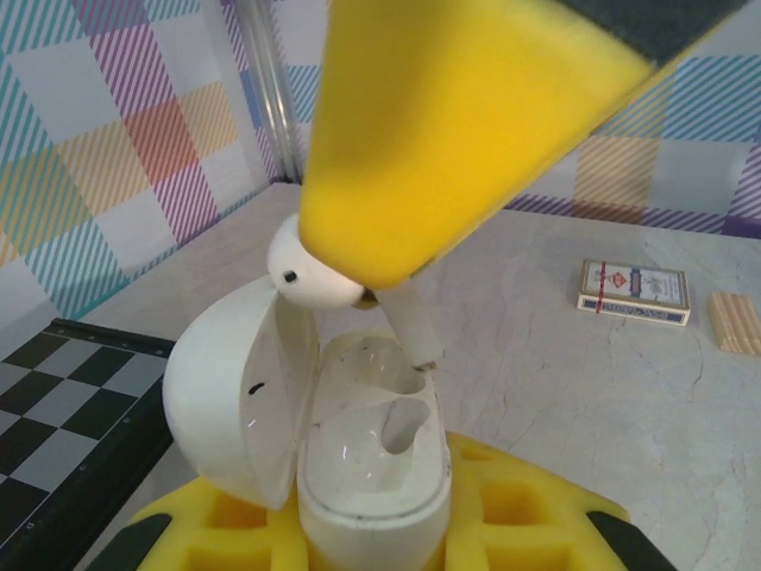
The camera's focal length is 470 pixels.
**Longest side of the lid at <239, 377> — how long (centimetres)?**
The true length of the lid at <239, 377>, not its pixel size, is 3.1cm.

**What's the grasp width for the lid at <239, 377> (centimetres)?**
The true width of the lid at <239, 377> is 2.1cm.

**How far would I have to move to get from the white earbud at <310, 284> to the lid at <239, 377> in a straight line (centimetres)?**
Between the white earbud at <310, 284> and the lid at <239, 377>, the distance is 1.6cm.

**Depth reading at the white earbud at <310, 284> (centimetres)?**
In this image, the depth of the white earbud at <310, 284> is roughly 6.4cm.

